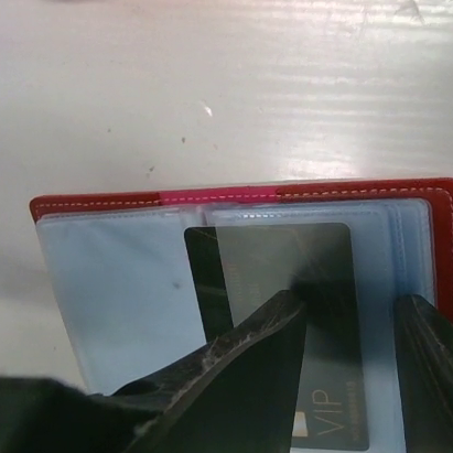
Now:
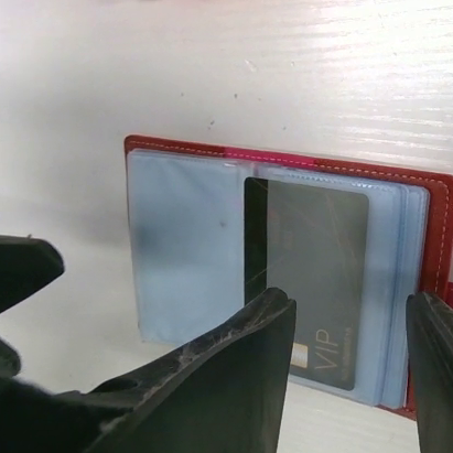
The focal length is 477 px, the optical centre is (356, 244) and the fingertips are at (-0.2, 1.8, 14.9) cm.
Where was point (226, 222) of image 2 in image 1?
[180, 282]
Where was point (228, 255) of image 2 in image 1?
[185, 319]
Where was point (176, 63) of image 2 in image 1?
[96, 87]
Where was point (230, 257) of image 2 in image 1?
[188, 322]
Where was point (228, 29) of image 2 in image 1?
[167, 52]
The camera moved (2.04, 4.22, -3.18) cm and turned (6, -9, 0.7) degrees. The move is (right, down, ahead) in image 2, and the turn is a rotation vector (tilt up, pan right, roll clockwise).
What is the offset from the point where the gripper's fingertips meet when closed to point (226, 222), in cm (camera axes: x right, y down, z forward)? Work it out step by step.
In image 1: (180, 282)
Lens distortion: small
With the camera's turn undone = (180, 282) rotated by (-6, 9, -0.7) degrees = (260, 332)
Shift in y = 332 − 222 = 110 px
Pixels from centre = 332 − 244 = 88 px
Depth = (focal length × move down − pixels from centre × move ahead) ÷ shift = (477 × 4.22 − 88 × (-3.18)) ÷ 110 = (2012.94 − (-279.84)) ÷ 110 = 2292.78 ÷ 110 = 20.8 cm
Right of the camera = (x − centre x) × depth ÷ focal length = (226 − 356) × 20.8 ÷ 477 = -5.7 cm
Down from the camera = (y − centre y) × depth ÷ focal length = (222 − 244) × 20.8 ÷ 477 = -1.0 cm
From the fingertips = (right, down, depth) − fingertips = (-5.7, -1.0, 20.8) − (-0.2, 1.8, 14.9) = (-5.5, -2.8, 5.9) cm
Would the fingertips close on that exact spot? no
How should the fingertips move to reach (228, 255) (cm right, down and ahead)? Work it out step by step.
In image 1: (185, 319)
Lens distortion: small
With the camera's turn undone = (185, 319) rotated by (-6, 9, -0.7) degrees = (264, 369)
Shift in y = 369 − 255 = 114 px
Pixels from centre = 369 − 244 = 125 px
Depth = (focal length × move down − pixels from centre × move ahead) ÷ shift = (477 × 4.22 − 125 × (-3.18)) ÷ 114 = (2012.94 − (-397.5)) ÷ 114 = 2410.44 ÷ 114 = 21.1 cm
Right of the camera = (x − centre x) × depth ÷ focal length = (228 − 356) × 21.1 ÷ 477 = -5.7 cm
Down from the camera = (y − centre y) × depth ÷ focal length = (255 − 244) × 21.1 ÷ 477 = 0.5 cm
From the fingertips = (right, down, depth) − fingertips = (-5.7, 0.5, 21.1) − (-0.2, 1.8, 14.9) = (-5.5, -1.3, 6.2) cm
Would the fingertips close on that exact spot? no
